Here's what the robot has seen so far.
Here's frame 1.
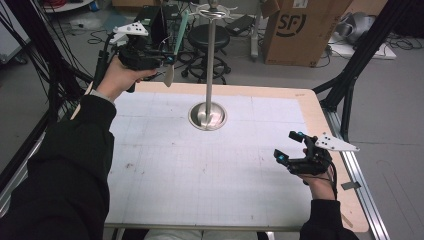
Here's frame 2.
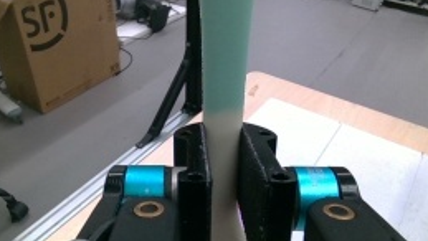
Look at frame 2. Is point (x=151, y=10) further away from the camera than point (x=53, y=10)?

yes

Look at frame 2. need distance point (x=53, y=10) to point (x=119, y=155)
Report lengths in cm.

roughly 68 centimetres

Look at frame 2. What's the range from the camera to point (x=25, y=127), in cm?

roughly 158 centimetres

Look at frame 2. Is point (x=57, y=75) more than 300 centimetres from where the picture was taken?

no

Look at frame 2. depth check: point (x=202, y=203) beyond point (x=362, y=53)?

no

